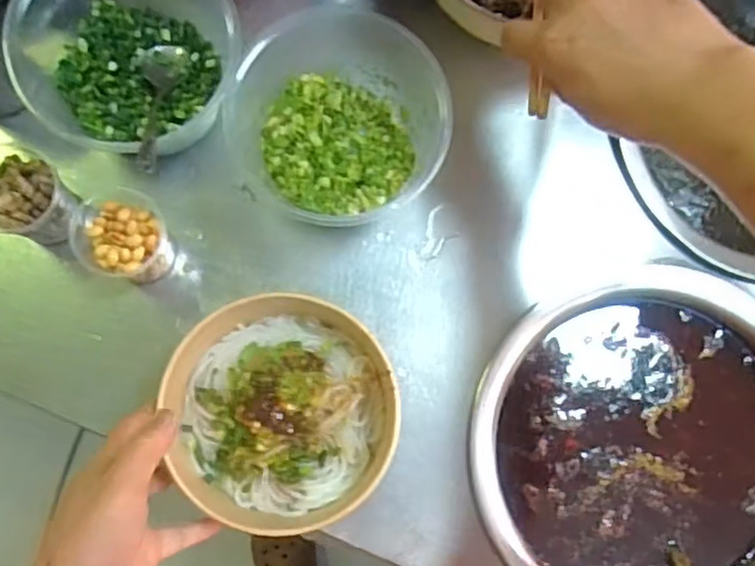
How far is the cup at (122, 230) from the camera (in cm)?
46.6
